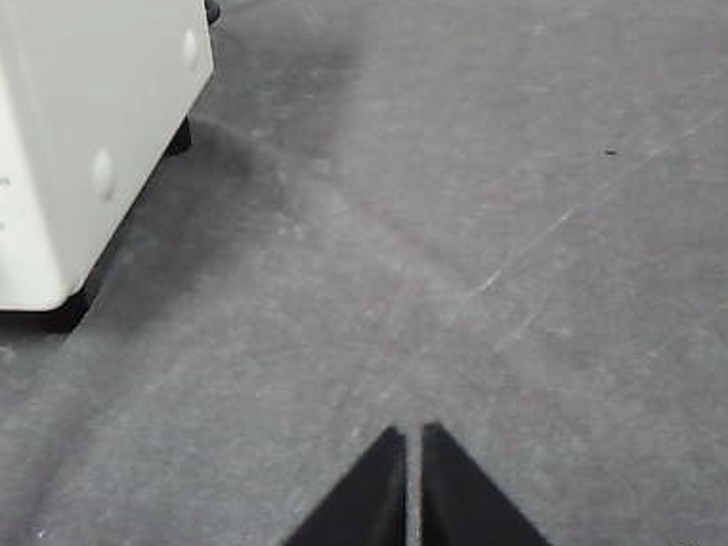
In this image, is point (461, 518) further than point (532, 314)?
No

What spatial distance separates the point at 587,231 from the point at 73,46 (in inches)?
8.83

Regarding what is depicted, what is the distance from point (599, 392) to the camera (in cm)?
29.9

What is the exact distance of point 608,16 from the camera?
606mm

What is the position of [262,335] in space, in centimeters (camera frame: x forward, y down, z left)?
(33.1, 2.4, 3.8)

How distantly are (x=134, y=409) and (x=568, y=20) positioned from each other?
1.442 feet

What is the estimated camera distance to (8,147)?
0.263 metres

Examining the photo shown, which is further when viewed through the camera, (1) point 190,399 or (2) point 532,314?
(2) point 532,314

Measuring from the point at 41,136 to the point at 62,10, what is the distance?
44mm

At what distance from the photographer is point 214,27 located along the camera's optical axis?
0.602 m

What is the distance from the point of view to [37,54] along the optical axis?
271 mm

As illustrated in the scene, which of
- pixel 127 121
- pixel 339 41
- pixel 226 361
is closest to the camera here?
pixel 226 361

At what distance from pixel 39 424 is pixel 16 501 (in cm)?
3.2

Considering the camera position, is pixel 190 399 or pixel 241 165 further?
pixel 241 165

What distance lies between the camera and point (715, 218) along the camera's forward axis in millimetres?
386

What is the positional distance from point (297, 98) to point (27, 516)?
0.304m

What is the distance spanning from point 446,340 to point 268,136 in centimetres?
19.2

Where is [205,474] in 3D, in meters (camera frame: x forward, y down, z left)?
(0.277, 0.063, 0.050)

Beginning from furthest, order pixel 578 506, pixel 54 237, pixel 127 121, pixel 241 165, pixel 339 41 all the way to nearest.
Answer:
1. pixel 339 41
2. pixel 241 165
3. pixel 127 121
4. pixel 54 237
5. pixel 578 506

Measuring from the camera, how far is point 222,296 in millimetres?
351

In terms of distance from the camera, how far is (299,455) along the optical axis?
11.07 inches

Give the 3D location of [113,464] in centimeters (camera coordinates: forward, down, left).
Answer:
(28.2, 6.1, 7.9)

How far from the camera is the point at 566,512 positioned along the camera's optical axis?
0.259 m
